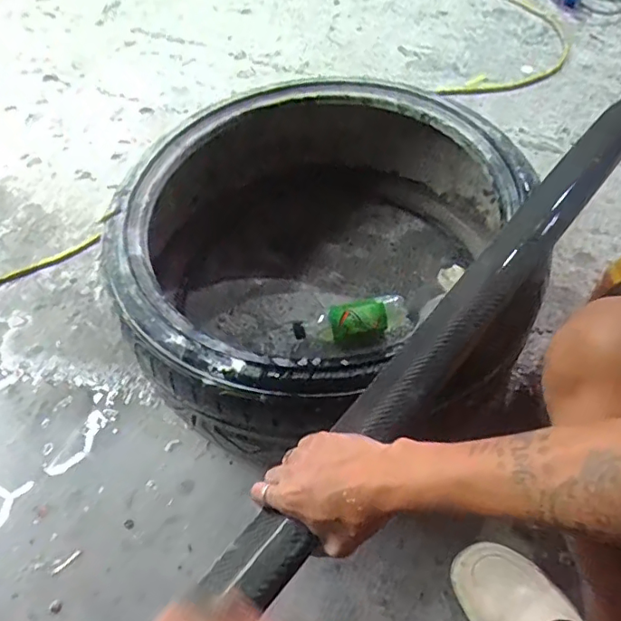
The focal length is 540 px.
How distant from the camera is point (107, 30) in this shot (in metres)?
1.693

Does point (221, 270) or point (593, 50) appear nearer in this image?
point (221, 270)

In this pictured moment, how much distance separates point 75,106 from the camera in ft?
4.662

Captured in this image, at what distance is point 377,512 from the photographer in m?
0.419

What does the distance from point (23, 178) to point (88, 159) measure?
0.153 metres

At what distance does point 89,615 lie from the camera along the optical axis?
710 mm

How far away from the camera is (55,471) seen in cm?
81.4

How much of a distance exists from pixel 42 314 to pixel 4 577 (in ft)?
1.510

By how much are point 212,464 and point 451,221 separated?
62.2 cm

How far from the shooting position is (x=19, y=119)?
141.8cm

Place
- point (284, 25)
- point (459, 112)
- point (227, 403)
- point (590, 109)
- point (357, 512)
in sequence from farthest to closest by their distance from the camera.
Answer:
point (284, 25) > point (590, 109) > point (459, 112) > point (227, 403) > point (357, 512)

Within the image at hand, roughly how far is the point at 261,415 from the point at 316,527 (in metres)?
0.196

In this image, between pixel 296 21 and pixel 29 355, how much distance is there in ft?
4.354

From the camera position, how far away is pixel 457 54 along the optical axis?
1.496 m

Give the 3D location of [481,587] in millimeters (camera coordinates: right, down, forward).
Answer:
(207, 335, 651)

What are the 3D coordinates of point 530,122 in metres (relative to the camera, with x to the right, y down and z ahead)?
(0.500, -0.426, 1.219)

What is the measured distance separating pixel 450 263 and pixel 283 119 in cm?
42.1

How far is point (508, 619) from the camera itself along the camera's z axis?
2.036 ft

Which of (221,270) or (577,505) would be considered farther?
(221,270)

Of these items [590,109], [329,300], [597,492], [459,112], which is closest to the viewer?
[597,492]

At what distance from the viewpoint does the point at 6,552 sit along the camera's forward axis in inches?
29.88

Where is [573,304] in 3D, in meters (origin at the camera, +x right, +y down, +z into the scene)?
(0.456, -0.010, 0.932)

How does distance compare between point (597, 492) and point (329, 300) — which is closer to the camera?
point (597, 492)
